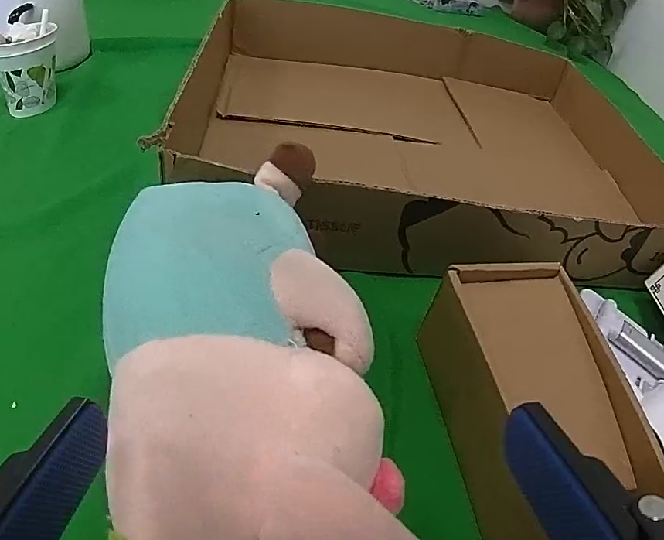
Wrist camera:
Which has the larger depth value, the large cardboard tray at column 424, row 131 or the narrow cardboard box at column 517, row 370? the large cardboard tray
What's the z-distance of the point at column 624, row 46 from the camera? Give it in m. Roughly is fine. approx. 0.91 meters
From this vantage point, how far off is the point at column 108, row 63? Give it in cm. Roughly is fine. approx. 47 centimeters
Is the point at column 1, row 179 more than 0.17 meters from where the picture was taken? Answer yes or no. yes
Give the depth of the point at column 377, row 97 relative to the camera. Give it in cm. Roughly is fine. approx. 49 centimeters
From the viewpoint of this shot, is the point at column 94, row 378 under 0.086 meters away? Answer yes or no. no
